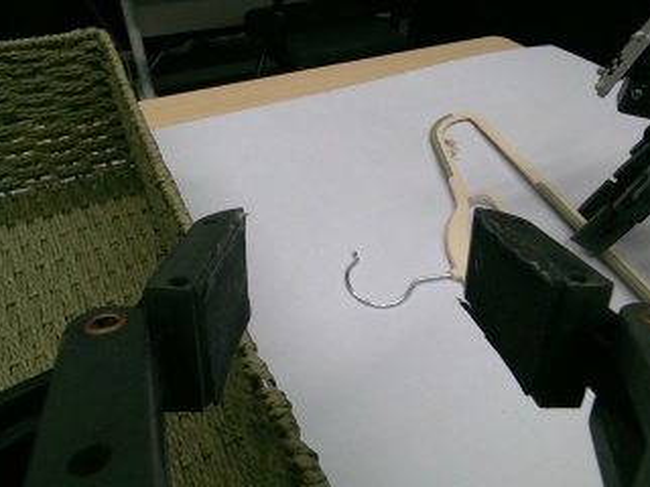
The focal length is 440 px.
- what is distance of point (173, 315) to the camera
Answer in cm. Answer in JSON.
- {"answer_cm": 7.5}
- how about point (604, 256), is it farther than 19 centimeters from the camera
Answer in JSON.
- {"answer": true}
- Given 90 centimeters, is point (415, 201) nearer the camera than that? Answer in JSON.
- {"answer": true}
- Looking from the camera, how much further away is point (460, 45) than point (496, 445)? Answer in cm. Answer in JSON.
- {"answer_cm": 42.7}
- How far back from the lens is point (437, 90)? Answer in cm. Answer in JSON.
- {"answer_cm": 53.3}
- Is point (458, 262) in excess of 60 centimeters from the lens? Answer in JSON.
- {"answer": false}
